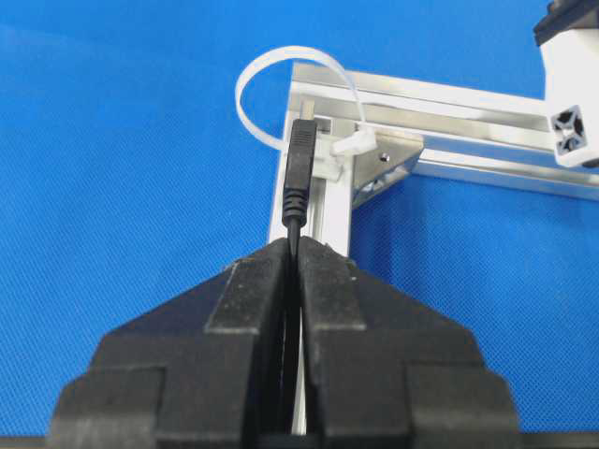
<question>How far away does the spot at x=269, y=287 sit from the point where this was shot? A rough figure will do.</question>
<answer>5 in</answer>
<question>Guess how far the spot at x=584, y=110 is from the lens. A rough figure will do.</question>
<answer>5 in</answer>
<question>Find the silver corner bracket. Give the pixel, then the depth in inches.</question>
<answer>x=388, y=164, 9 in</answer>
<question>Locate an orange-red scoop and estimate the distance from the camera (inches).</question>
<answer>I can't answer that: there isn't an orange-red scoop in the photo.</answer>
